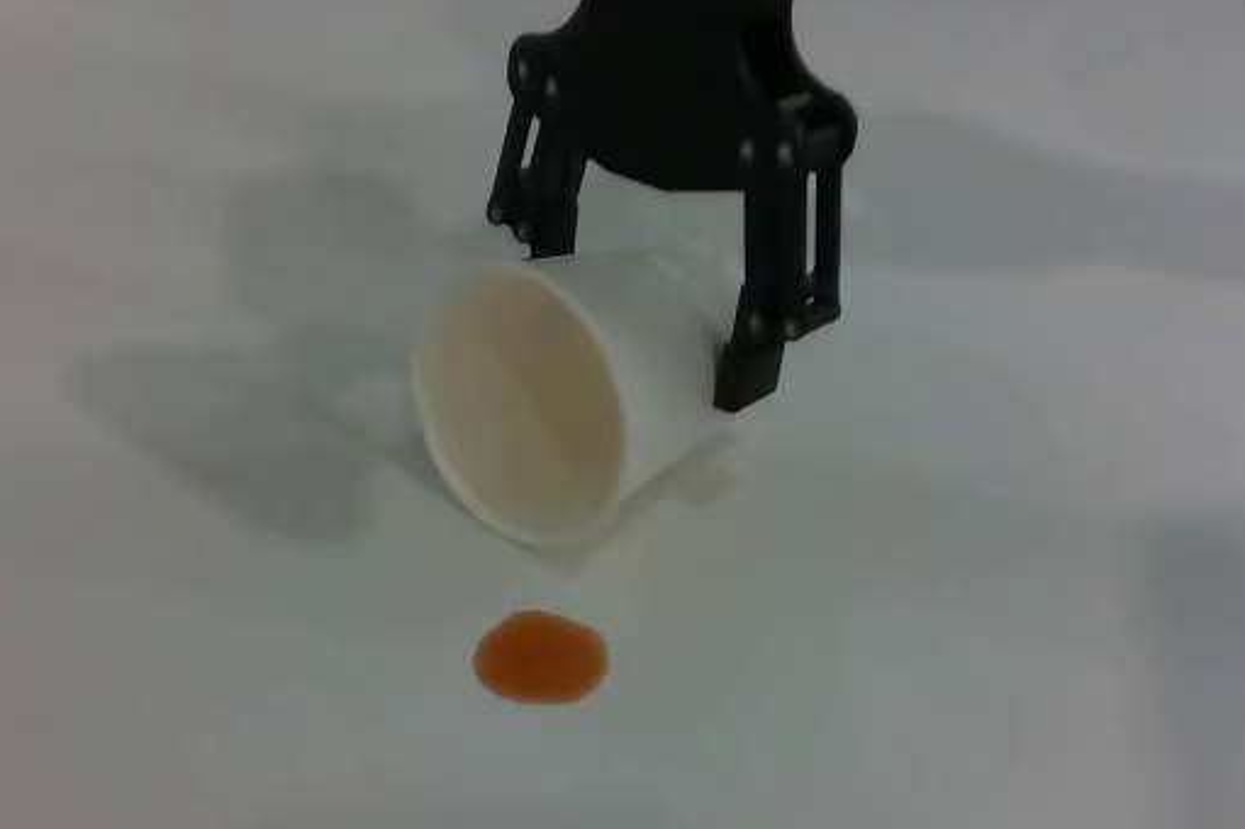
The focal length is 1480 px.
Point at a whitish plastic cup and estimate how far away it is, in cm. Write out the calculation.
Pixel: (554, 403)
Edges: (415, 401), (712, 401)
Apparent size = 712 - 415 = 297 px
Actual size ~ 7.8 cm
Depth = focal length * actual size / apparent size = 1480 * 7.8 / 297 = 38.9 cm
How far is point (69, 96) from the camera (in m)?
0.558
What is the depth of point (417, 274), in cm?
48.2
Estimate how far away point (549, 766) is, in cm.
32.6
